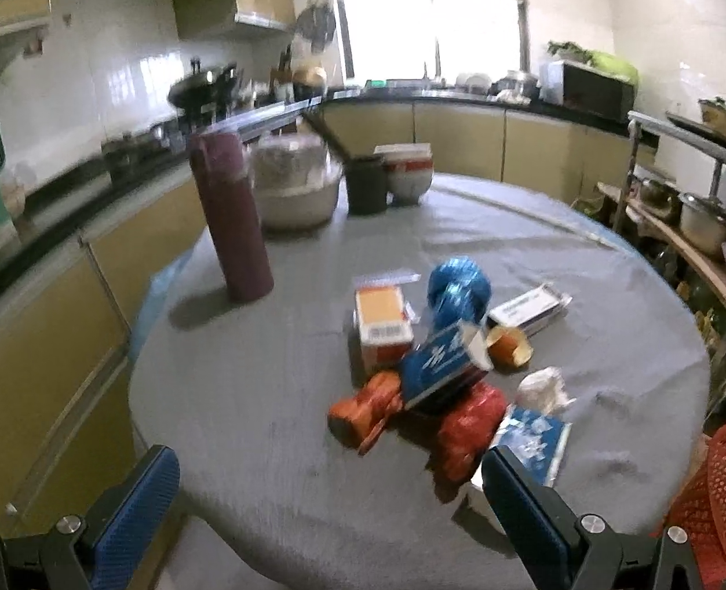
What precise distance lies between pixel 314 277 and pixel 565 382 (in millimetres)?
344

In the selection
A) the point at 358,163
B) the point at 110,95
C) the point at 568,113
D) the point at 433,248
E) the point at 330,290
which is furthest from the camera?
the point at 568,113

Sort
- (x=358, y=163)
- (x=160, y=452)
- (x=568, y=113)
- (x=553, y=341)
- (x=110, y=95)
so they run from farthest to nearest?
(x=568, y=113), (x=110, y=95), (x=358, y=163), (x=553, y=341), (x=160, y=452)

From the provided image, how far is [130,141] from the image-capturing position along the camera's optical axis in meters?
0.59

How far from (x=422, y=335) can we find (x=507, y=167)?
1.48 metres

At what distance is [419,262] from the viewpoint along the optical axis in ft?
1.68

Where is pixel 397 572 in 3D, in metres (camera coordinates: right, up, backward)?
(0.028, -0.183, -0.185)

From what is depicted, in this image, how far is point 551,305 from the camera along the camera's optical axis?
39.2 centimetres

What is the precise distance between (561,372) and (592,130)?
161.5cm

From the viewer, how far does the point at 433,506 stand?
0.740ft

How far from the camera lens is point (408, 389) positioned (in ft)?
0.92

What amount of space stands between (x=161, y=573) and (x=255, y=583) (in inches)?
10.31

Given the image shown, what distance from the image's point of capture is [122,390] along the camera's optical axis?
53.1cm

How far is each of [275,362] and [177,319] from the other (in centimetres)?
17.3

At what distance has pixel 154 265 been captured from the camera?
0.62 metres

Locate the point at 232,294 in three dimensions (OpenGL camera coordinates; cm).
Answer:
(-17.4, 0.3, -45.4)

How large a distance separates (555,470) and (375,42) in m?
2.37

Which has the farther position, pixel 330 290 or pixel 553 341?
pixel 330 290

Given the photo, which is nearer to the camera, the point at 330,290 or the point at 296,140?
the point at 330,290

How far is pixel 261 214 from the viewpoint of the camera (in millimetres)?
610

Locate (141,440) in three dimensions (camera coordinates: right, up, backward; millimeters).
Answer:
(-215, -136, -277)

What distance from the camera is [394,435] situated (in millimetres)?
281
